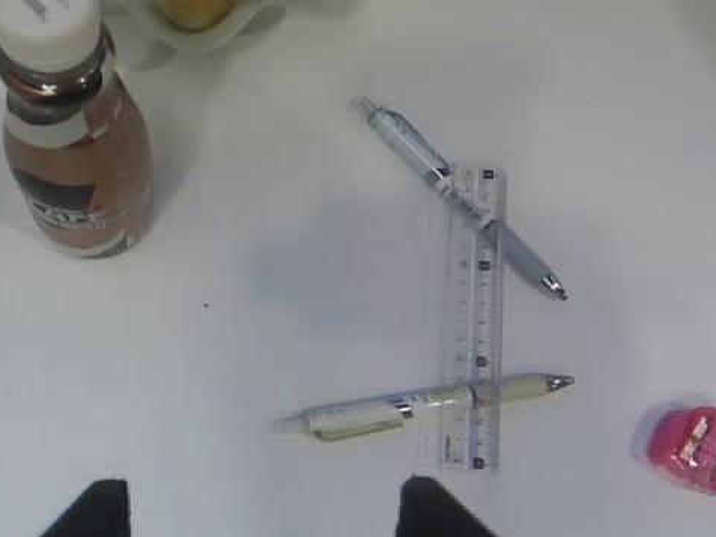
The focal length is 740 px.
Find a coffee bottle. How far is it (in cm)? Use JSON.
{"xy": [74, 136], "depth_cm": 25.7}
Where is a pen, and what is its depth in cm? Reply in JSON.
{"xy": [388, 124], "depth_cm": 39.2}
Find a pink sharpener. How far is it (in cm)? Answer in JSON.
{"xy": [689, 447], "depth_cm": 36.2}
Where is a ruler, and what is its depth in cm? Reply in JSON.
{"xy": [462, 442], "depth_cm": 36.2}
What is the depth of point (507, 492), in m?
0.36
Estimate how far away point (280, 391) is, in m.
0.36
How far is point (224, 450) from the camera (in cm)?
35.1
